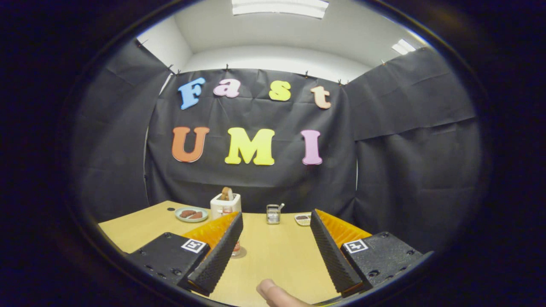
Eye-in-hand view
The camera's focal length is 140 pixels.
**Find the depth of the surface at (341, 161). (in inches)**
41.6 inches

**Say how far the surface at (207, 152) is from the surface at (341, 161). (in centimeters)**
103.4 centimeters

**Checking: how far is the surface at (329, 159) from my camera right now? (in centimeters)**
105.3 centimeters

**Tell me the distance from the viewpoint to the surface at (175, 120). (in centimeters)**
92.6 centimeters

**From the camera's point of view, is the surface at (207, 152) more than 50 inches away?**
no

